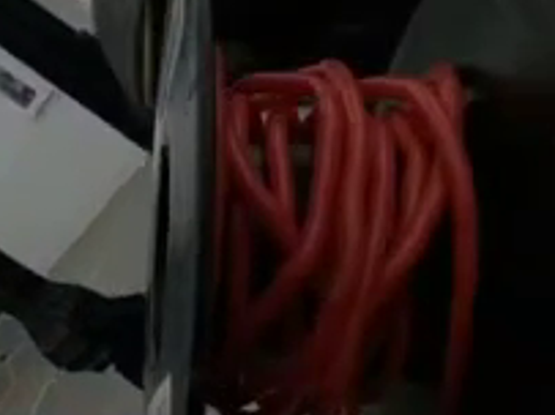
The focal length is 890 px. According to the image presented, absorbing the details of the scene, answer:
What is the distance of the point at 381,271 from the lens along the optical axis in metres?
0.11

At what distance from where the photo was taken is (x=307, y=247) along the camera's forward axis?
0.11 metres

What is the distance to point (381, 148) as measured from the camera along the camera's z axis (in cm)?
11.3

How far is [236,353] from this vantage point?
0.11 metres

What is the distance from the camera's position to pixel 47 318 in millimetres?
815
